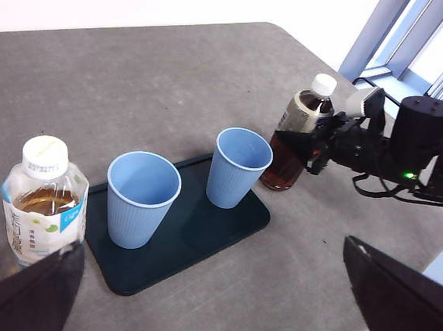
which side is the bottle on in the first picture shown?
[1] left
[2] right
[1] left

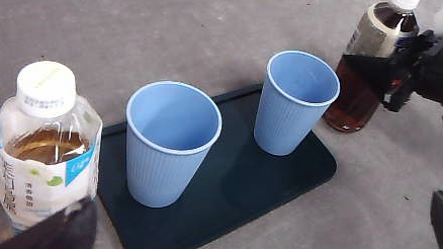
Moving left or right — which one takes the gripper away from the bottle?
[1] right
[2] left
[1] right

